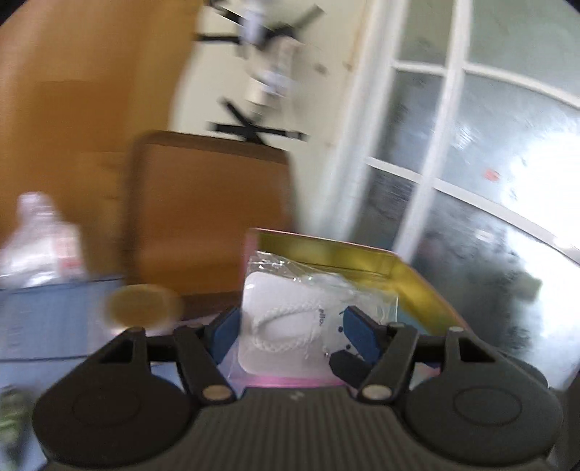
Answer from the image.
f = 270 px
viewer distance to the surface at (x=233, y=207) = 474 millimetres
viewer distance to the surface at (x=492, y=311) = 392 millimetres
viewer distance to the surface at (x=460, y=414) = 45 millimetres
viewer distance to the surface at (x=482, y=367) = 60 millimetres
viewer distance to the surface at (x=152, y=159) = 360 millimetres
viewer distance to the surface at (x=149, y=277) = 384 millimetres
